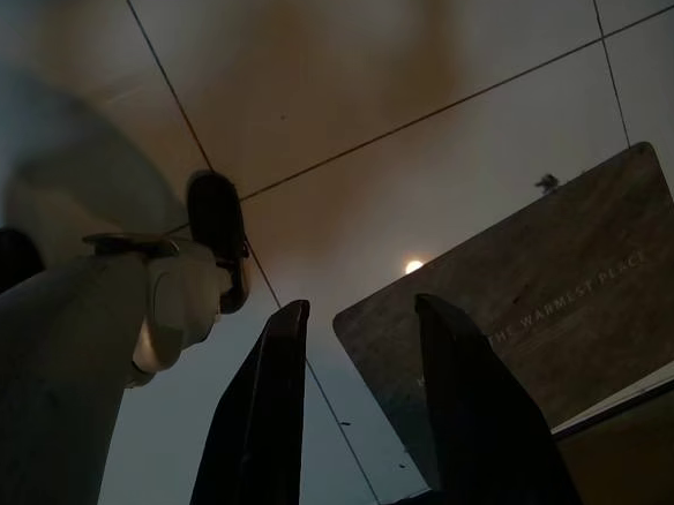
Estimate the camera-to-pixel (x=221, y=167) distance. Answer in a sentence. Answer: Pixel (x=221, y=167) has a depth from the camera of 57.5 cm.
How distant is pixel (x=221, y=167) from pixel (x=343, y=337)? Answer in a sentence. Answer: Measured in 3D, the distance from pixel (x=343, y=337) to pixel (x=221, y=167) is 28.0 cm.
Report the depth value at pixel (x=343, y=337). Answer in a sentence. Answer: Pixel (x=343, y=337) lies at roughly 65.3 cm from the camera.
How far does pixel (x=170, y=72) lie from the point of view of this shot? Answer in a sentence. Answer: Pixel (x=170, y=72) lies at roughly 54.2 cm from the camera.
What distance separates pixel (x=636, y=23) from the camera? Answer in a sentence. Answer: The z-distance from the camera to pixel (x=636, y=23) is 59.9 cm.
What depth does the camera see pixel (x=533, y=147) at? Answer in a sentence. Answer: Looking through the camera, pixel (x=533, y=147) is about 62.1 cm away.
